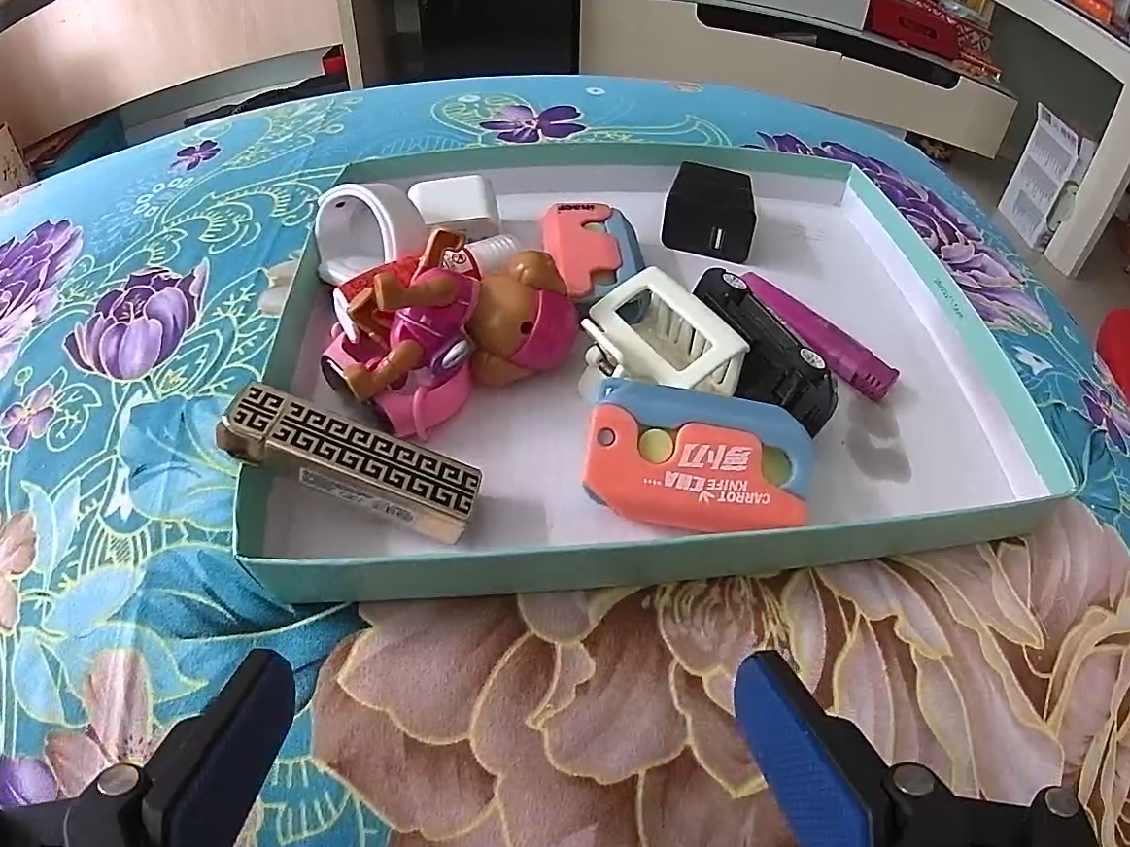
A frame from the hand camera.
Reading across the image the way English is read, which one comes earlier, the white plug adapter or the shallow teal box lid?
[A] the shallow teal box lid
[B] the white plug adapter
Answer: [B] the white plug adapter
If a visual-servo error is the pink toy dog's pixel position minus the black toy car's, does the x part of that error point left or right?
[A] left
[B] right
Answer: [A] left
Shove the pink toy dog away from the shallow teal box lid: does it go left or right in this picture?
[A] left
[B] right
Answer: [A] left
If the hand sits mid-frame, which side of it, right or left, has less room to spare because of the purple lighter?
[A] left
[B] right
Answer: [B] right
